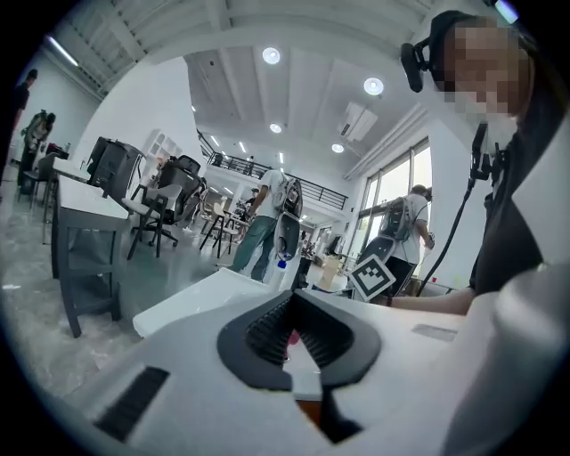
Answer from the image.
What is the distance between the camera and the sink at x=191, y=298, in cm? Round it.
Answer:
26 centimetres
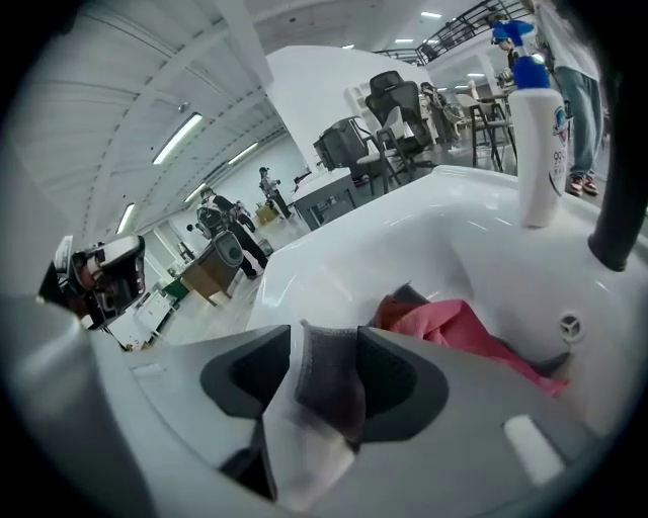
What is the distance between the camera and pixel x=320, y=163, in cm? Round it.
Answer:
204 centimetres
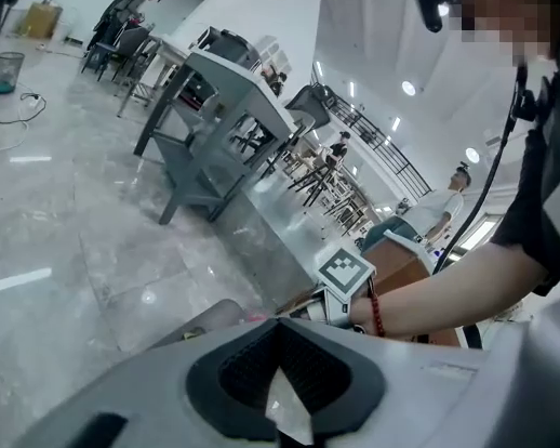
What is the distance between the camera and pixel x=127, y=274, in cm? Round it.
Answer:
44 centimetres
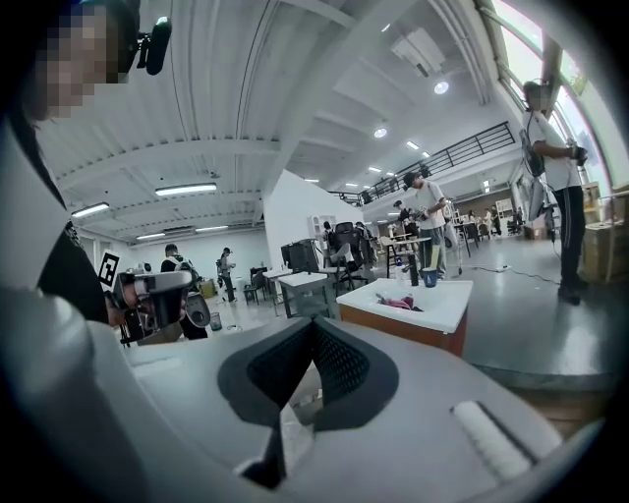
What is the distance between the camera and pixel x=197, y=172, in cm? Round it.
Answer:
217 centimetres
